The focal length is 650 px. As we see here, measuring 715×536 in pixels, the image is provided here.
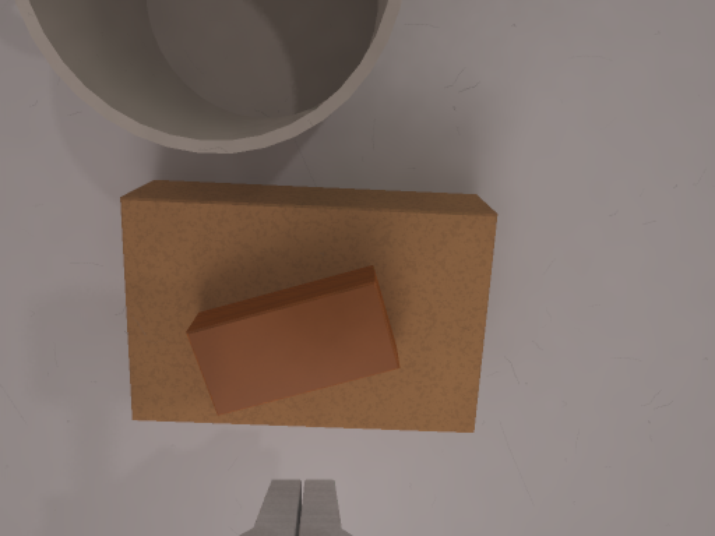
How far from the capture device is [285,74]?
23.9cm

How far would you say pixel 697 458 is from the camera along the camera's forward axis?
289 mm

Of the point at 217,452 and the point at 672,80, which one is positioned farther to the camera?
the point at 217,452

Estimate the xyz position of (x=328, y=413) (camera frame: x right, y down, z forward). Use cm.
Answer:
(-1.0, 5.3, 23.7)

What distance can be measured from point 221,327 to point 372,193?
3.07 inches

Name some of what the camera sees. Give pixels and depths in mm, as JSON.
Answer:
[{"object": "box", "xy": [295, 246], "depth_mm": 220}, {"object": "block", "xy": [293, 341], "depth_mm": 208}]

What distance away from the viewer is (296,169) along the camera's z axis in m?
0.253

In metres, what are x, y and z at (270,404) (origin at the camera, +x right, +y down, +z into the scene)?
(-0.031, 0.049, 0.236)

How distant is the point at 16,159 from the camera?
251 millimetres

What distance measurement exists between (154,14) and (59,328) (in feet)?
0.430

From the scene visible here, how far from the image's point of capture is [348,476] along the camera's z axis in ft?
0.953

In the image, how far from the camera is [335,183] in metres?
0.254

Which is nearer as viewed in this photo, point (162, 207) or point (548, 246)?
point (162, 207)

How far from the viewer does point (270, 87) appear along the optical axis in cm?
24.0

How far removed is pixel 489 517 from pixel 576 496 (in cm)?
4.0

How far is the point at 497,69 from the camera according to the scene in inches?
9.56

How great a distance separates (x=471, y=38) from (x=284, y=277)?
11.1 cm

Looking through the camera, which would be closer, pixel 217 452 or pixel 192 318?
pixel 192 318
